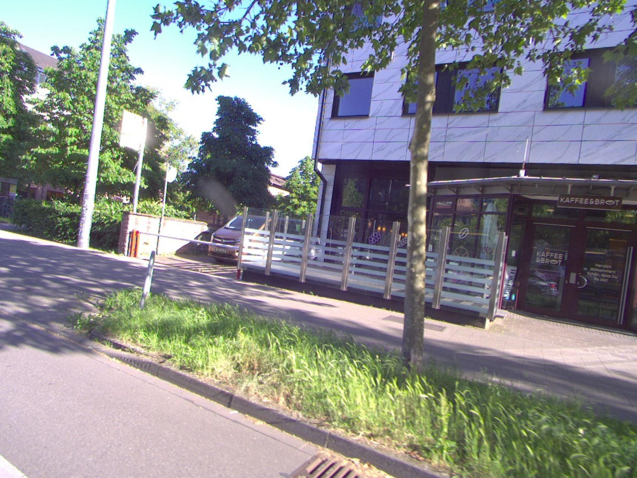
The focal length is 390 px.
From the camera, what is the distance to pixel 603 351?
7813mm

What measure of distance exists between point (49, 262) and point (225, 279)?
15.8 feet

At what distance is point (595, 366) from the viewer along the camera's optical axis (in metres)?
6.59

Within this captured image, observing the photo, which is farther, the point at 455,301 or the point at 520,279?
the point at 520,279

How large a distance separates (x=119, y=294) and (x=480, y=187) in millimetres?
9597

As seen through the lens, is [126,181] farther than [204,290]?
Yes

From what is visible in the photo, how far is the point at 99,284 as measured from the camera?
8.44m

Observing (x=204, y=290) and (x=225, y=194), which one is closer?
(x=204, y=290)

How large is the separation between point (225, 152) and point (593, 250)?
2217 cm

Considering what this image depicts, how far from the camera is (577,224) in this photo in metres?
10.7

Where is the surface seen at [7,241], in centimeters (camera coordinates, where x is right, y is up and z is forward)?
(-1174, -8, 1455)

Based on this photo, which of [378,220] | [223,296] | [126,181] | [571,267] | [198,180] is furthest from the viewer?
[198,180]

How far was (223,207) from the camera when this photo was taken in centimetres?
3063

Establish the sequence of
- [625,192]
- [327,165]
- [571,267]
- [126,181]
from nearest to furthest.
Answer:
1. [625,192]
2. [571,267]
3. [327,165]
4. [126,181]

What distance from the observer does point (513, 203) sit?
1074cm

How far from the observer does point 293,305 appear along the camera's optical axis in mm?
8716

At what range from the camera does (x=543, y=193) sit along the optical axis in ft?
34.3

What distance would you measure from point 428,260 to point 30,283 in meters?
7.78

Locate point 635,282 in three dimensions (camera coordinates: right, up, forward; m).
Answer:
(7.94, -1.04, 10.02)

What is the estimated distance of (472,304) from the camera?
29.2 feet

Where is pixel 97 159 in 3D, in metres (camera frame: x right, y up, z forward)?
(-8.66, 2.99, 15.25)

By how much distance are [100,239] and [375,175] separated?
12027 millimetres

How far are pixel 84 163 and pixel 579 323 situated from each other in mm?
18620
